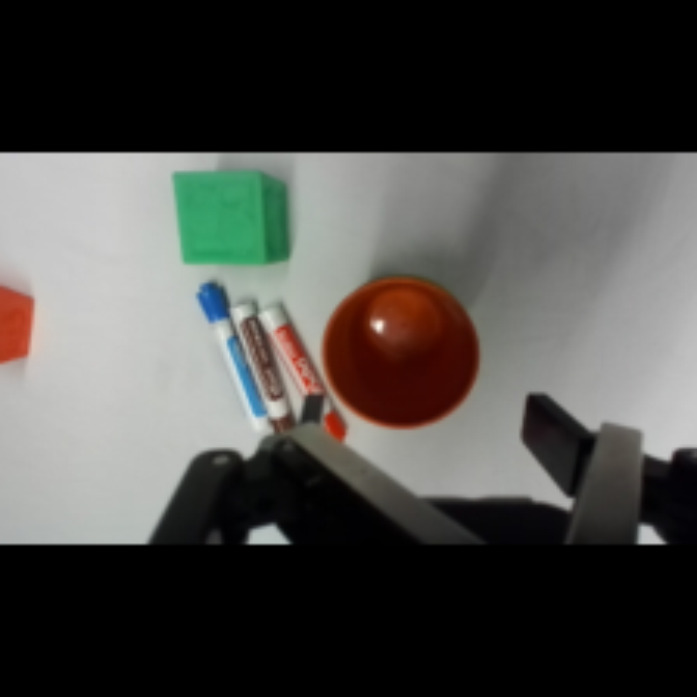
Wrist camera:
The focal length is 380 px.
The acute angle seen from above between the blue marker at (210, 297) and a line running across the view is 72°.
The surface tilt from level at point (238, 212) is 1°.
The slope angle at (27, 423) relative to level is 0°.
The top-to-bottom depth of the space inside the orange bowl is 0.082 meters.
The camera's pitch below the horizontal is 74°.
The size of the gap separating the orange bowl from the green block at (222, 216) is 0.054 meters.
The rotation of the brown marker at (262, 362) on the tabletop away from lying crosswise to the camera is 74°.
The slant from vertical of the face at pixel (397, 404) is 8°.
